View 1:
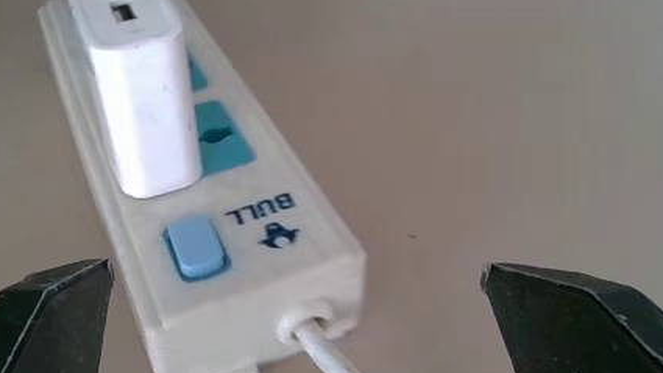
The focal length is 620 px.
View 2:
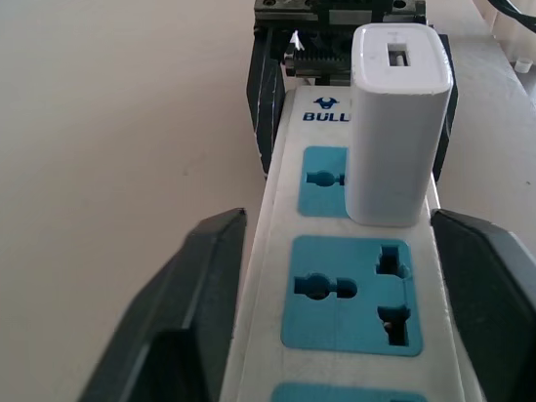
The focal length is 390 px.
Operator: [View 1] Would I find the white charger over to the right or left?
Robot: left
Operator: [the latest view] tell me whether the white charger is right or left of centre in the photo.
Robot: right
